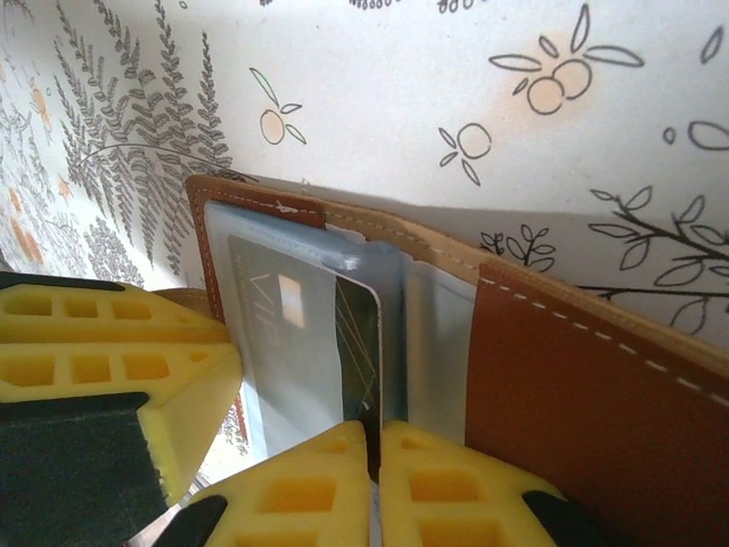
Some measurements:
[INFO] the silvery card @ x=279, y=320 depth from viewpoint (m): 0.11
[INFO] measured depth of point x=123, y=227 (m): 0.20
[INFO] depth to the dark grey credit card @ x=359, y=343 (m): 0.09
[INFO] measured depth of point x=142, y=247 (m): 0.19
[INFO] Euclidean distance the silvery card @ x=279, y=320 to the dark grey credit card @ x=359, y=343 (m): 0.03
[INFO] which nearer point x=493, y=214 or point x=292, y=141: point x=493, y=214
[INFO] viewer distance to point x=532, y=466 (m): 0.07
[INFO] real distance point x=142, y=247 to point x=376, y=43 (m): 0.15
